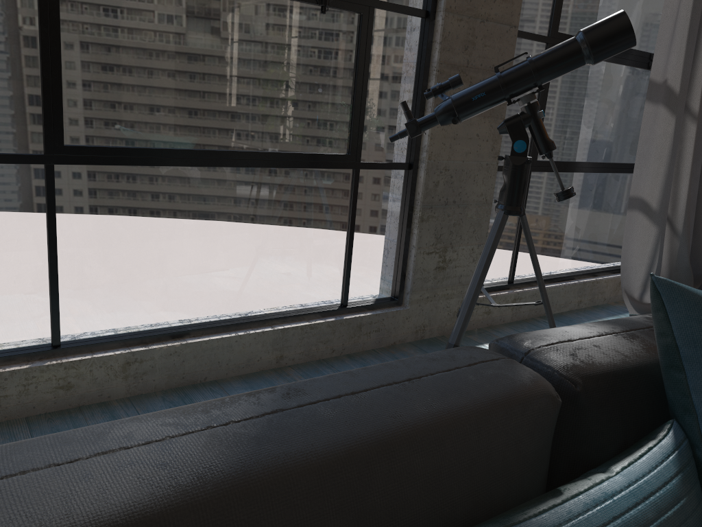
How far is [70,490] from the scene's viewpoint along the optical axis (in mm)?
563

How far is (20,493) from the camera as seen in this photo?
551mm

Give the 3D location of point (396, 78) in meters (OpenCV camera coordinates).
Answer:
(0.19, -0.76, 2.51)

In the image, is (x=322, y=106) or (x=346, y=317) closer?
(x=322, y=106)

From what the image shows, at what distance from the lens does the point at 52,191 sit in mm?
1873

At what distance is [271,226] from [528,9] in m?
1.62

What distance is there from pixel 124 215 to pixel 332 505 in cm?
161

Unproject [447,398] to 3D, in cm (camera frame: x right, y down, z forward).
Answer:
(13, 18, 82)

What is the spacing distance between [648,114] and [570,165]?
1.63 ft

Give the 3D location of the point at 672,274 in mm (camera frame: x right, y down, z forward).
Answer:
(1896, 67, 3588)

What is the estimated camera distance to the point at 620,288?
150 inches

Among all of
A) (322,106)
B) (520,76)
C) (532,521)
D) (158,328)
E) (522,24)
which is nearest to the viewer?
(532,521)

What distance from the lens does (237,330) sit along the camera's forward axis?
2.35 meters

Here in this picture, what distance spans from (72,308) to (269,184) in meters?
0.81

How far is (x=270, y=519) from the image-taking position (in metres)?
0.62

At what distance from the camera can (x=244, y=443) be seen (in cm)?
66

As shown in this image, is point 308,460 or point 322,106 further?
point 322,106

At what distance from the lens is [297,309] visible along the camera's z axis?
2.53m

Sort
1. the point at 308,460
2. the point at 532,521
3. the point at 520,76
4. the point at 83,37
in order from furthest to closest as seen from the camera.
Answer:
the point at 520,76, the point at 83,37, the point at 532,521, the point at 308,460

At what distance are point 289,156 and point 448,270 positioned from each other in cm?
100

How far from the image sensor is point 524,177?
2035 millimetres

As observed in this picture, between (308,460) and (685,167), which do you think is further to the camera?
(685,167)

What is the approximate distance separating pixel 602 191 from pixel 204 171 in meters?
2.43
